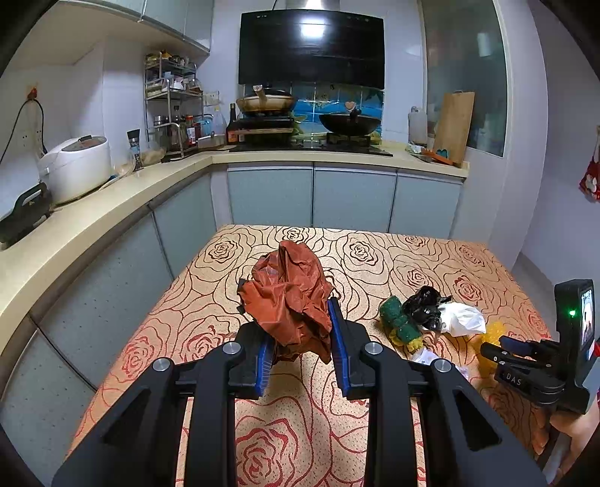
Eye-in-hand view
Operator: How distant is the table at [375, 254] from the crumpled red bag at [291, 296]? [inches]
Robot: 13.9 inches
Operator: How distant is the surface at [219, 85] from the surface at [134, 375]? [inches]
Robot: 60.2 inches
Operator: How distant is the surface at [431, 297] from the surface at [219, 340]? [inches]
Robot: 9.8 inches
